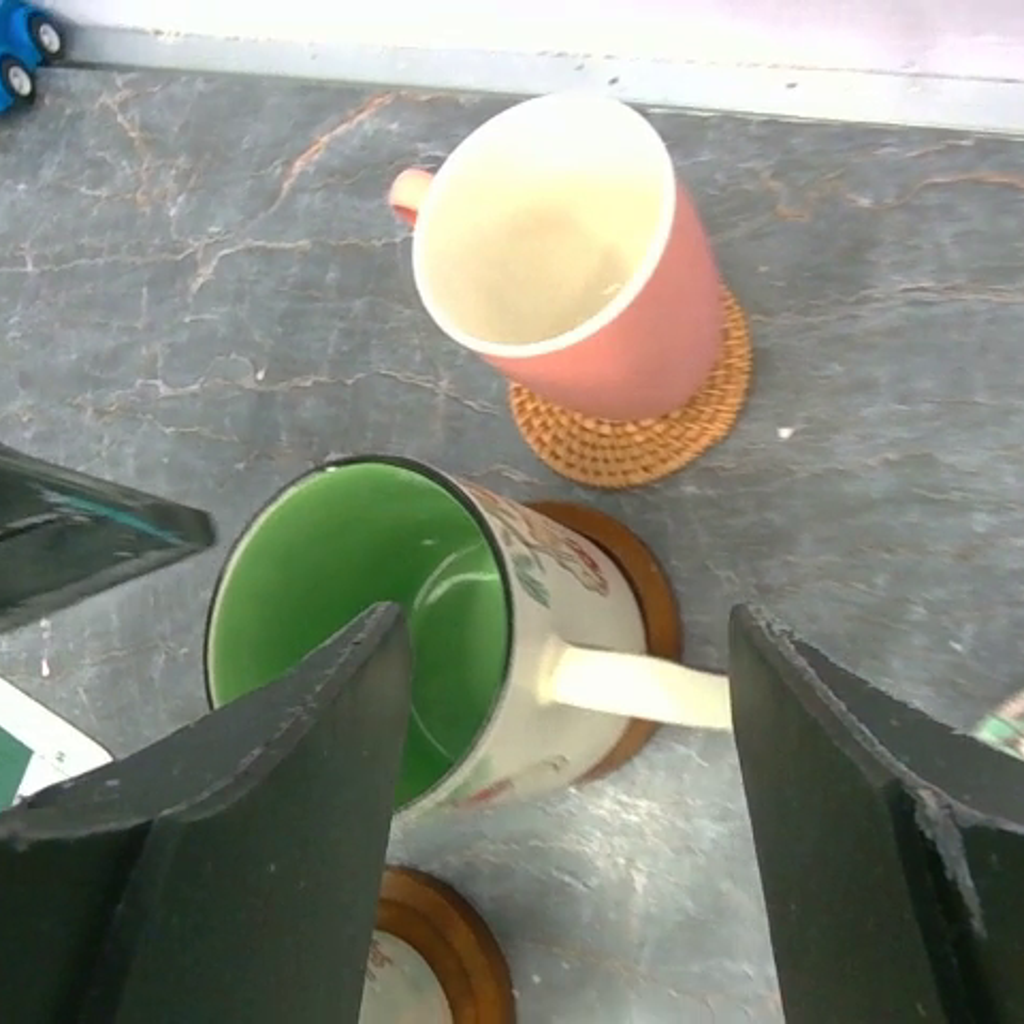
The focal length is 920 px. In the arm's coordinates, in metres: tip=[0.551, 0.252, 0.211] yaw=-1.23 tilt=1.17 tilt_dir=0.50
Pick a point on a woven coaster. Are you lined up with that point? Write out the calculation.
Woven coaster: at (611, 453)
Spot straight below the gripper: (773, 695)
Offset right in the picture ≈ -0.056 m
Offset up in the picture ≈ 0.093 m
Picture right, in the arm's axes = (cos(yaw), sin(yaw)) = (cos(-1.23), sin(-1.23)) = (0.334, -0.942)
Picture up, in the arm's axes = (-sin(yaw), cos(yaw)) = (0.942, 0.334)
Move = offset right × picture right + offset up × picture up = -0.056 × (0.334, -0.942) + 0.093 × (0.942, 0.334) = (0.069, 0.084) m
Target = tip + move = (0.551, 0.252) + (0.069, 0.084) = (0.620, 0.336) m
Distance to move = √(0.069² + 0.084²) = 0.109 m
Lined up (within 0.02 m)? 0.109 ≥ 0.02, so no
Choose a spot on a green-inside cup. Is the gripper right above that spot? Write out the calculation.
Green-inside cup: at (372, 534)
Spot straight below the gripper: (773, 695)
Offset right in the picture ≈ -0.105 m
Offset up in the picture ≈ 0.047 m
Picture right, in the arm's axes = (cos(yaw), sin(yaw)) = (cos(-1.23), sin(-1.23)) = (0.334, -0.942)
Picture up, in the arm's axes = (-sin(yaw), cos(yaw)) = (0.942, 0.334)
Move = offset right × picture right + offset up × picture up = -0.105 × (0.334, -0.942) + 0.047 × (0.942, 0.334) = (0.009, 0.115) m
Target = tip + move = (0.551, 0.252) + (0.009, 0.115) = (0.560, 0.367) m
Distance to move = √(0.009² + 0.115²) = 0.115 m
Lined up (within 0.02 m)? 0.115 ≥ 0.02, so no
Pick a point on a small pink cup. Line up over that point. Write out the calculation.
Small pink cup: at (566, 276)
Spot straight below the gripper: (773, 695)
Offset right in the picture ≈ -0.059 m
Offset up in the picture ≈ 0.150 m
Picture right, in the arm's axes = (cos(yaw), sin(yaw)) = (cos(-1.23), sin(-1.23)) = (0.334, -0.942)
Picture up, in the arm's axes = (-sin(yaw), cos(yaw)) = (0.942, 0.334)
Move = offset right × picture right + offset up × picture up = -0.059 × (0.334, -0.942) + 0.150 × (0.942, 0.334) = (0.122, 0.106) m
Target = tip + move = (0.551, 0.252) + (0.122, 0.106) = (0.673, 0.358) m
Distance to move = √(0.122² + 0.106²) = 0.162 m
Lined up before the move (within 0.02 m)? 0.162 ≥ 0.02, so no
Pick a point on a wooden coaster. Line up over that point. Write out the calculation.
Wooden coaster: at (427, 916)
Spot straight below the gripper: (773, 695)
Offset right in the picture ≈ -0.132 m
Offset up in the picture ≈ -0.078 m
Picture right, in the arm's axes = (cos(yaw), sin(yaw)) = (cos(-1.23), sin(-1.23)) = (0.334, -0.942)
Picture up, in the arm's axes = (-sin(yaw), cos(yaw)) = (0.942, 0.334)
Move = offset right × picture right + offset up × picture up = -0.132 × (0.334, -0.942) + (-0.078) × (0.942, 0.334) = (-0.118, 0.098) m
Target = tip + move = (0.551, 0.252) + (-0.118, 0.098) = (0.433, 0.350) m
Distance to move = √((-0.118)² + 0.098²) = 0.153 m
Lined up before the move (within 0.02 m)? 0.153 ≥ 0.02, so no
